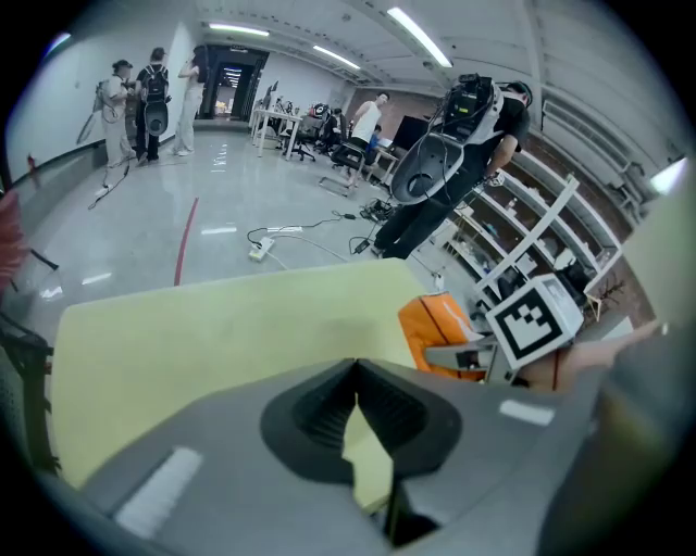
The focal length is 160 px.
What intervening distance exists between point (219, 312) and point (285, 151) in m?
3.801

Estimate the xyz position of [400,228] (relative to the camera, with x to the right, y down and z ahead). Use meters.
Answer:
(0.370, -0.387, 1.227)

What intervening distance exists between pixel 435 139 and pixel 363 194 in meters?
1.864

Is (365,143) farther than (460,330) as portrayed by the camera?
Yes

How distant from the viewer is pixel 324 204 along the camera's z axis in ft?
5.441

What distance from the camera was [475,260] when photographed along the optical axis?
211.9 cm

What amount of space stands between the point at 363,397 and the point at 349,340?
8.94 inches

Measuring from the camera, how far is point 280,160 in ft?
7.354

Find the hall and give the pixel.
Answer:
(135, 98)

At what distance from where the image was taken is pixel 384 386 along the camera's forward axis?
8.1cm

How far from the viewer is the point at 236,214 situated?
1.027m

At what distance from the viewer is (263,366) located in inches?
8.72

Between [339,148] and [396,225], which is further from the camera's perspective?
[339,148]

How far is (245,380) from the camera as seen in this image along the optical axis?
0.640 feet

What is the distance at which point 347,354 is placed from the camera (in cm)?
29.3

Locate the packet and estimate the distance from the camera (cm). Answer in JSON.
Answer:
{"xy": [433, 328], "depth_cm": 21.9}

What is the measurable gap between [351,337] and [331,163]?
159.09 inches

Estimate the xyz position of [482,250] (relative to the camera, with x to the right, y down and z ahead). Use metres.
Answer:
(2.188, -0.471, 2.350)
